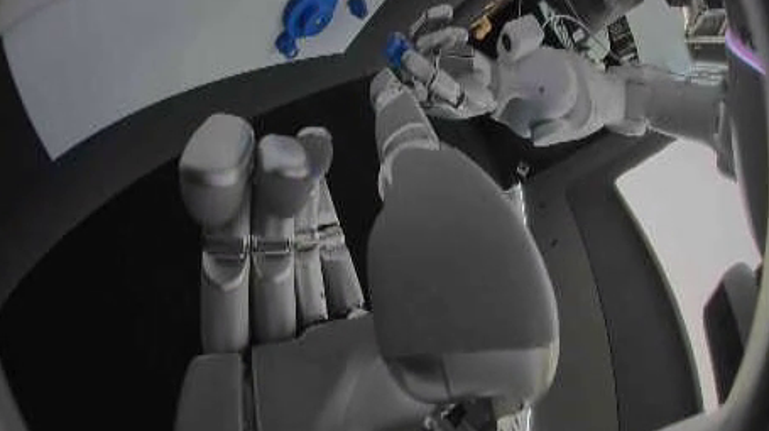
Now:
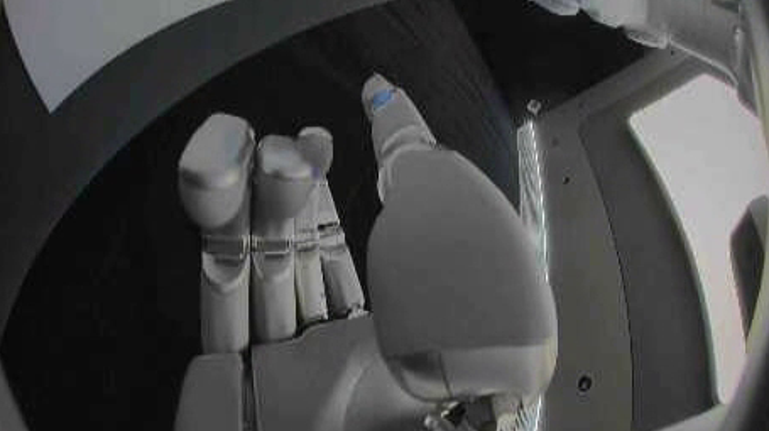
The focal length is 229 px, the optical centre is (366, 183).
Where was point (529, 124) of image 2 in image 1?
[517, 186]
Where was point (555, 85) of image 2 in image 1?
[543, 149]
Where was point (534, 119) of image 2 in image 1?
[523, 181]
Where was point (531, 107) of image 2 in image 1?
[520, 169]
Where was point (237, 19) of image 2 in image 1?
[240, 90]
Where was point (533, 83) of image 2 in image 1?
[522, 147]
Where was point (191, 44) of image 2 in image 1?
[195, 111]
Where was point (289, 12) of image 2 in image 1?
[290, 84]
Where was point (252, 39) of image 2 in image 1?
[253, 107]
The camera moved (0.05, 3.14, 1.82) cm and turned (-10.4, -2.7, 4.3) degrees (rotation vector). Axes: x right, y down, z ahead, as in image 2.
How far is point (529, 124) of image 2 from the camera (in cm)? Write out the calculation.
Same point in image 1: (517, 186)
Lens distortion: too large to triangulate
Estimated depth: about 239.6 cm
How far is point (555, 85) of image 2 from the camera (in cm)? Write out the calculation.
Same point in image 1: (543, 149)
Lens distortion: too large to triangulate
Estimated depth: about 204.3 cm
